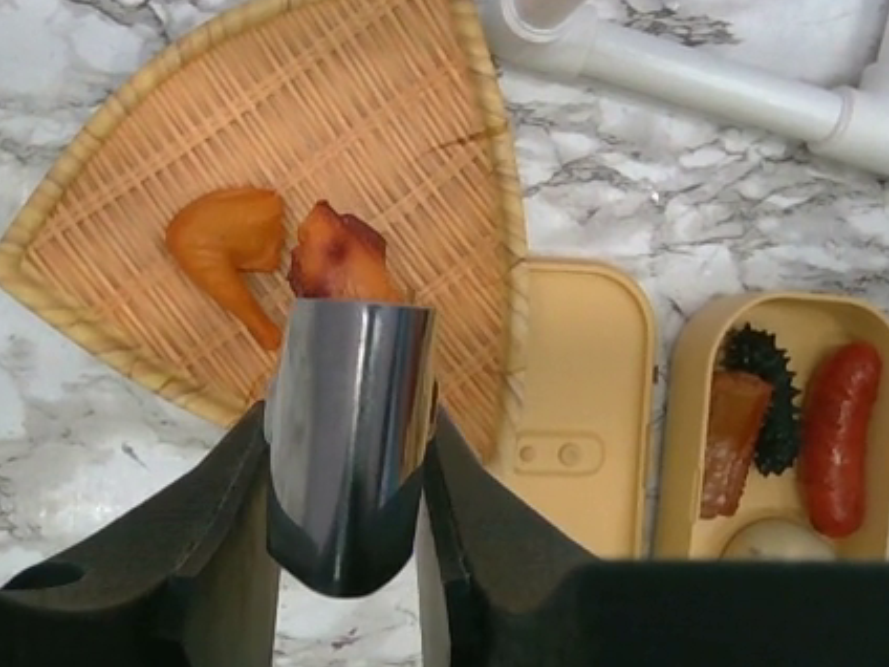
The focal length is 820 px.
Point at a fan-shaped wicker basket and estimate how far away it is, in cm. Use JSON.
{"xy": [347, 91], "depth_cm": 36.9}
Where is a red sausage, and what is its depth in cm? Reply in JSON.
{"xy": [846, 384], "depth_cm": 39.0}
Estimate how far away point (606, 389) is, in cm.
39.9
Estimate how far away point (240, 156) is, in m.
0.370
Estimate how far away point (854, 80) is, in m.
0.416
